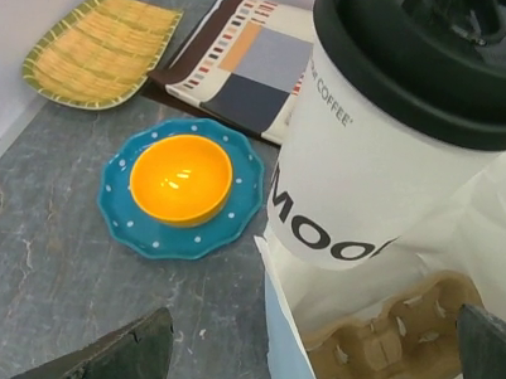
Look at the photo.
Q1. Could you tell me how far to the left or right the lid near (456, 61) is from the fingers (mm)? Roughly is fine.
A1. Right: 40 millimetres.

Q2. Estimate how much forward motion is left before the fingertips draw even with the lid near (456, 61). Use mm. Roughly is fine.
A2. About 47 millimetres.

